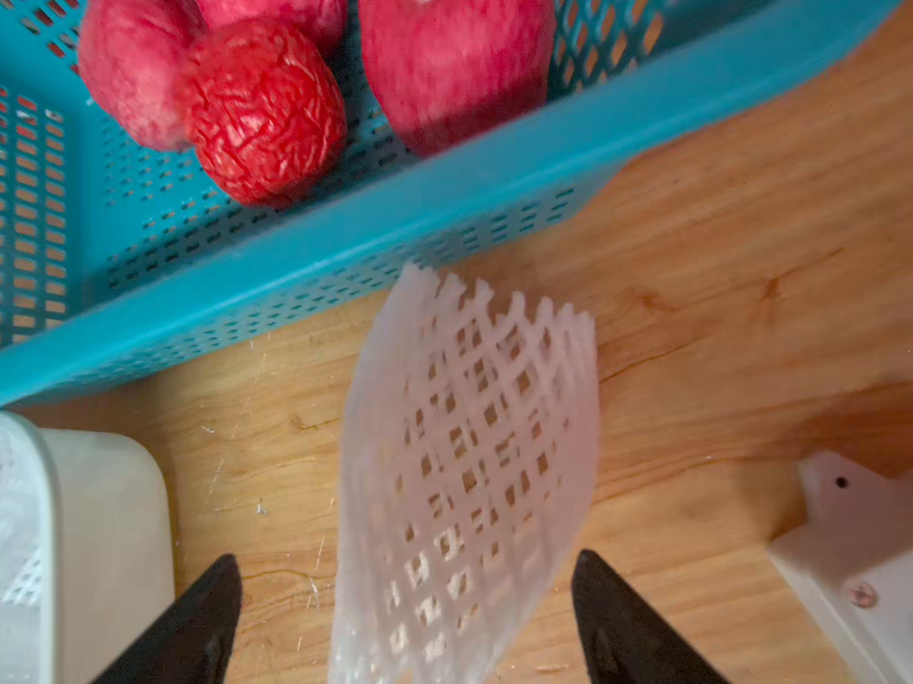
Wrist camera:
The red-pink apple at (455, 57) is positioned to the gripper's right.
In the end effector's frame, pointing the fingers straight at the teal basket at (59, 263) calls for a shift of 0.212 m to the left and 0.023 m up.
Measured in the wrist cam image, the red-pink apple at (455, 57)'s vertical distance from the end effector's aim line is 0.107 m up.
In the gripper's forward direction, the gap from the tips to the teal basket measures 0.171 m.
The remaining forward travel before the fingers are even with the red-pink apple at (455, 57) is 0.086 m.
